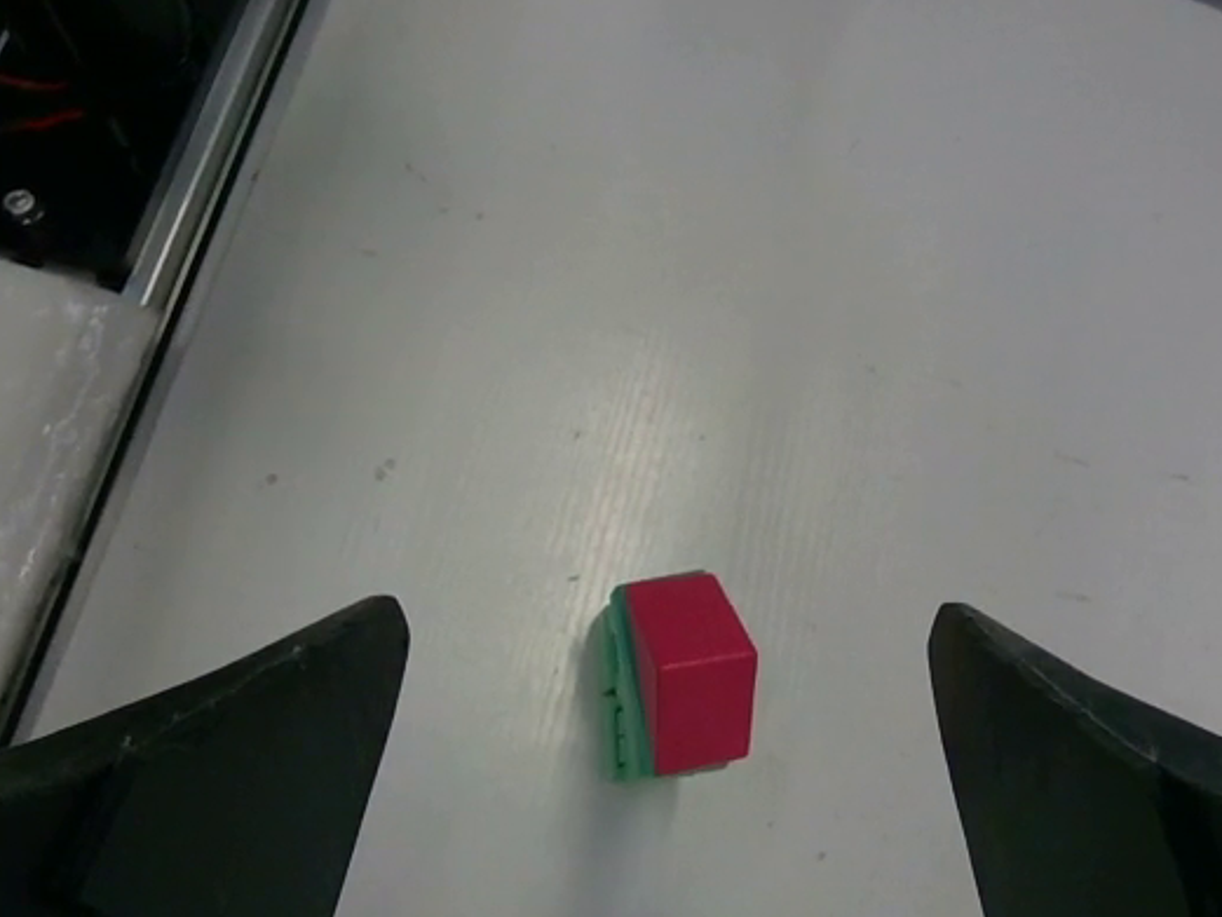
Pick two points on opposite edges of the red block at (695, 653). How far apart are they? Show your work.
Real span ≈ 5.7 cm
Endpoints: (682, 574), (713, 764)
Span in pixels = √((713 - 682)² + (764 - 574)²) = 193 px
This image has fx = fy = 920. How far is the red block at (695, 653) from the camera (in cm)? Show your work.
Distance = focal length × real span / span in pixels = 920 × 5.7 / 193 = 27.2 cm
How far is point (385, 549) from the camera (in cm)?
34.4
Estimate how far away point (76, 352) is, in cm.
33.2
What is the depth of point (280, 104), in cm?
38.1
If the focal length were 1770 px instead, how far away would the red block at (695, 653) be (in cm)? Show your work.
Distance = focal length × real span / span in pixels = 1770 × 5.7 / 193 = 52.3 cm
